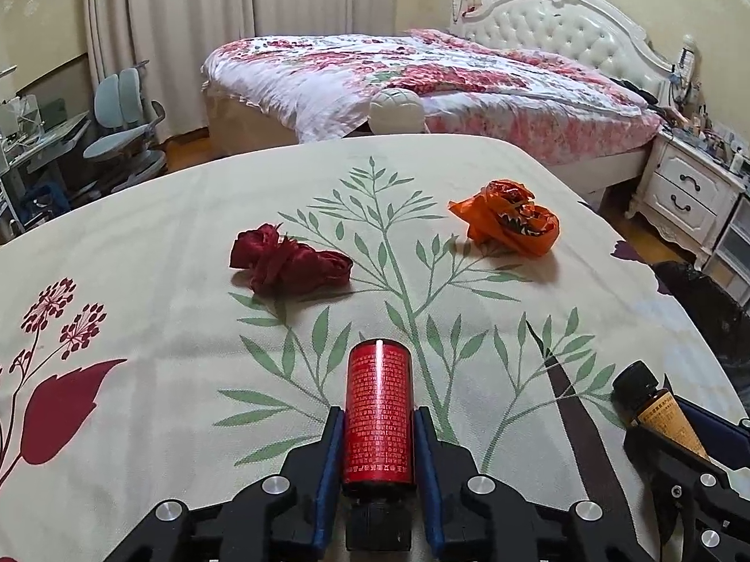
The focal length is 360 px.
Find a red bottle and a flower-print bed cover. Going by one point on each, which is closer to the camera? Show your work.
Red bottle: at (377, 480), depth ~ 9.2 cm
Flower-print bed cover: at (106, 371), depth ~ 13.8 cm
Comparison: 9.2 < 13.8
Answer: red bottle
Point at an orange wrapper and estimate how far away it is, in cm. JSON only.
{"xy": [505, 213], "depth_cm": 17.9}
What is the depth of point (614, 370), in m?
0.147
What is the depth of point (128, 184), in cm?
154.8
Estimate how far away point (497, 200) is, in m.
0.176
